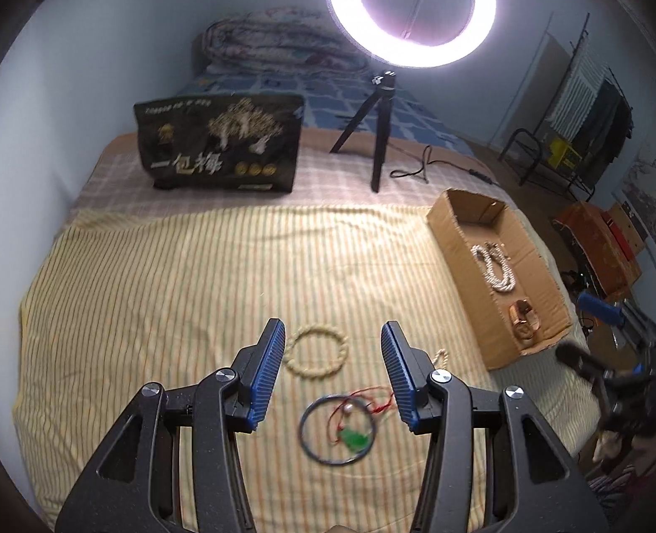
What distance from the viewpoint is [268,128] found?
286 mm

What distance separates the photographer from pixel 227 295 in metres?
0.255

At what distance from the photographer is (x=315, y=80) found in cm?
82.8

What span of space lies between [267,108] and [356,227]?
0.194 metres

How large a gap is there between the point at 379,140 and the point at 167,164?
32.7 centimetres

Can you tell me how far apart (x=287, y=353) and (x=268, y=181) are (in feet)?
0.767

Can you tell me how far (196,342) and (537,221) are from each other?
181.4 centimetres

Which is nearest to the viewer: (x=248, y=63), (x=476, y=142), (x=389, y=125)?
(x=389, y=125)

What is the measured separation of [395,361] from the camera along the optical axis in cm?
9.2

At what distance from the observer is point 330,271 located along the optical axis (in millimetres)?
298

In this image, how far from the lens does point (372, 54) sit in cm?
26.0

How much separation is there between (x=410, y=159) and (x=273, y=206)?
1.119 feet

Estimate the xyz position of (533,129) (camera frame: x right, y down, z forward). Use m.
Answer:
(1.894, -1.251, 1.554)

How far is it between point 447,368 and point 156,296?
0.325 m

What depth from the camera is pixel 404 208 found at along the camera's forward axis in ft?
1.273

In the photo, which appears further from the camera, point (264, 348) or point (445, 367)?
point (445, 367)

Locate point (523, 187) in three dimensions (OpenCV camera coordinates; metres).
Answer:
(1.467, -0.584, 1.466)

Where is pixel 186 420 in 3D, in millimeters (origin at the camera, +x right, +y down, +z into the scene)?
(-46, 50, 63)

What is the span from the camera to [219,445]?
50mm

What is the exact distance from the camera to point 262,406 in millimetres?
78

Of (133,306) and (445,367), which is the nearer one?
(133,306)

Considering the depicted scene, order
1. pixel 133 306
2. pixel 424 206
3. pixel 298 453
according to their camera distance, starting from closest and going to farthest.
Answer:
pixel 298 453
pixel 133 306
pixel 424 206
